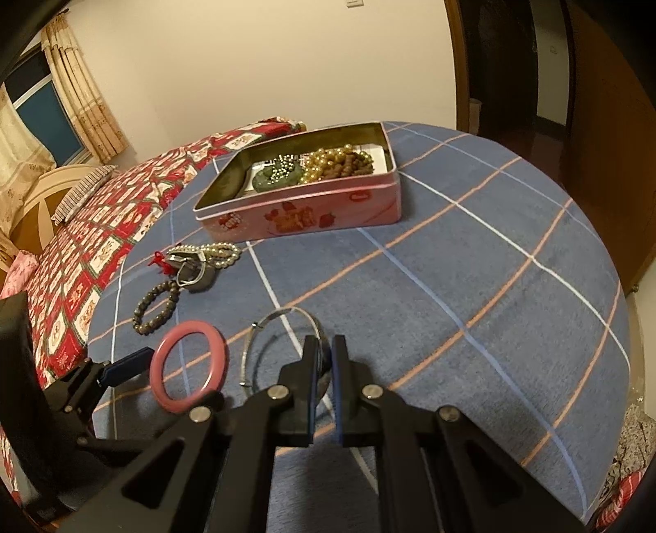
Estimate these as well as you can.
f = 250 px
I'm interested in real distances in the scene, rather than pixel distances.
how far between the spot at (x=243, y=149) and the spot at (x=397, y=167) roughly 208 mm
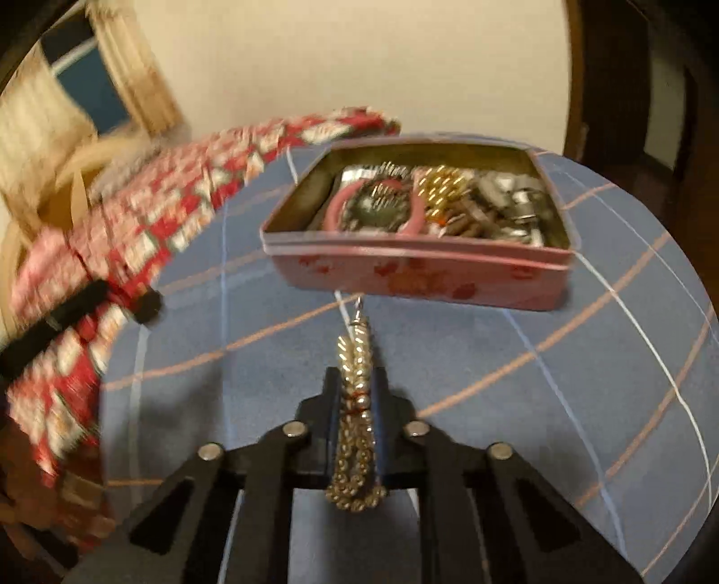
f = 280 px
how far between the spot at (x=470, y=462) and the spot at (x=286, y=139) roughly 515 mm
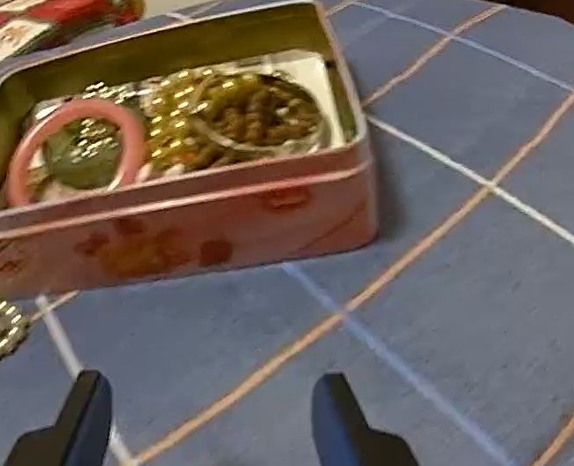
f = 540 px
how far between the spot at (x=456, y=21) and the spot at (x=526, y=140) roughly 121 mm
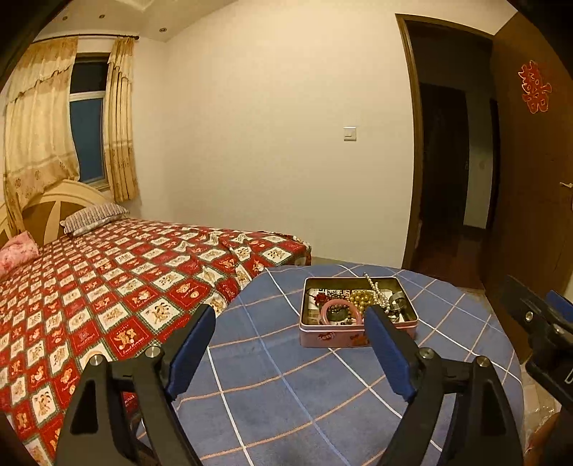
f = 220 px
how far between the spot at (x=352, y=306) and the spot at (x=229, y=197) roughly 1695 mm
